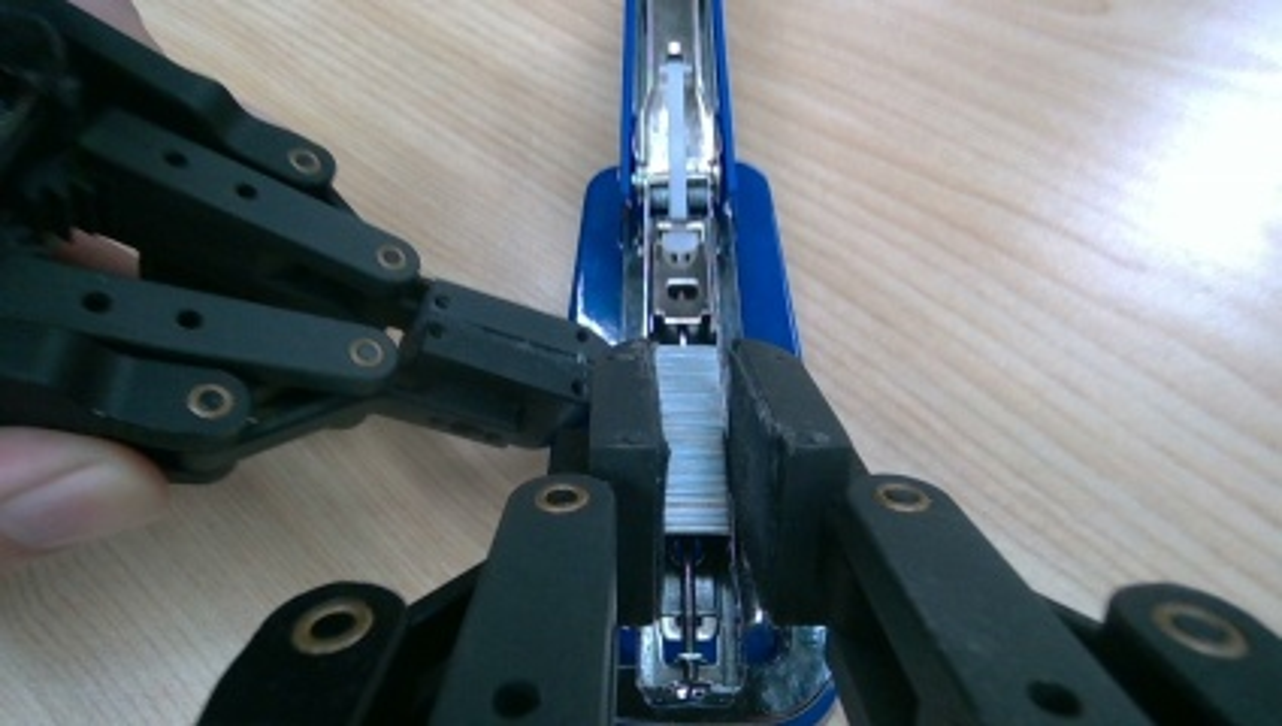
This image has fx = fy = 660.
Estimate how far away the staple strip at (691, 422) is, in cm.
10.5
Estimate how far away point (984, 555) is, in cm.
6.1
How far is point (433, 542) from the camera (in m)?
0.142
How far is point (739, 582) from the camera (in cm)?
9.4
